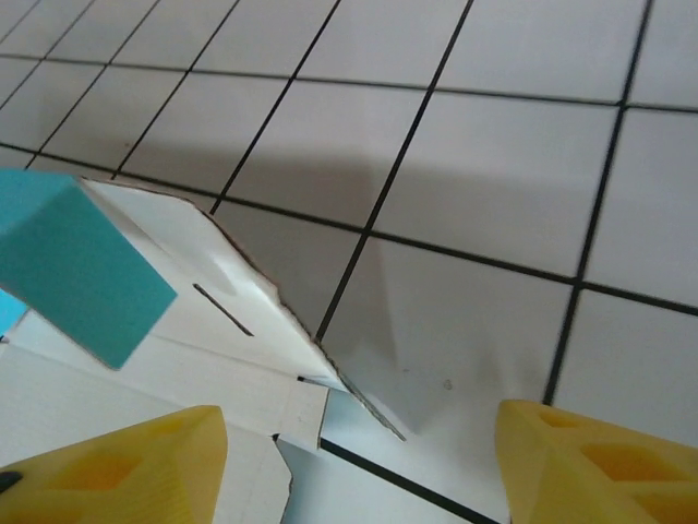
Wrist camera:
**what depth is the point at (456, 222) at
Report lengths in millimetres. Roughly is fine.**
About 209 millimetres

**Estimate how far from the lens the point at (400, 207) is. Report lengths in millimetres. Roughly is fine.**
About 222 millimetres

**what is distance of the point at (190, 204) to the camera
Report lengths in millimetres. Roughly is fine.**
About 81 millimetres

